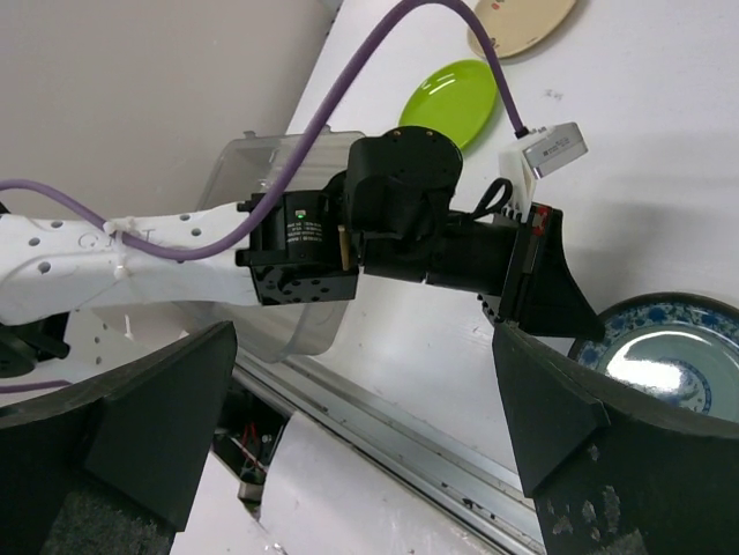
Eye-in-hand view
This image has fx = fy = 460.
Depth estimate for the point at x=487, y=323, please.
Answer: Maybe 18.1 inches.
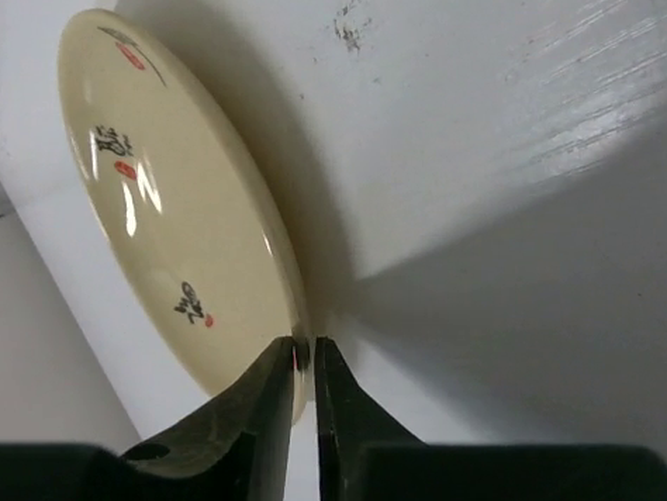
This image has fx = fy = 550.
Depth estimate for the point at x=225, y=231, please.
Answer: Maybe 6.7 inches.
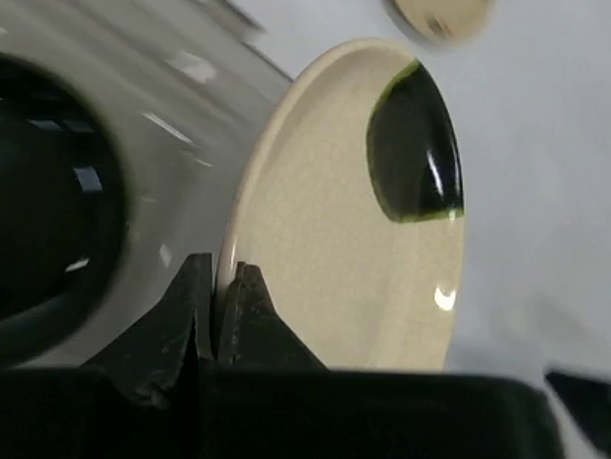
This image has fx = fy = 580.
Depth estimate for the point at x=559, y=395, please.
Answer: Maybe 19.0 inches.
